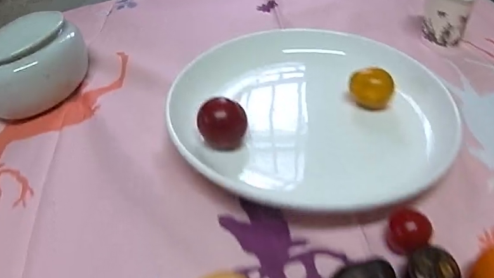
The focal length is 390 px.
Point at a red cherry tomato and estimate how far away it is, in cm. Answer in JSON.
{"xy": [410, 230], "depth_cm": 24.8}
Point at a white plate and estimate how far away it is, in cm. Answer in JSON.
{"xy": [312, 152], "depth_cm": 32.0}
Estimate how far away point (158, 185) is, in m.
0.293
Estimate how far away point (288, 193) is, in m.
0.289
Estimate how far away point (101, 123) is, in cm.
34.1
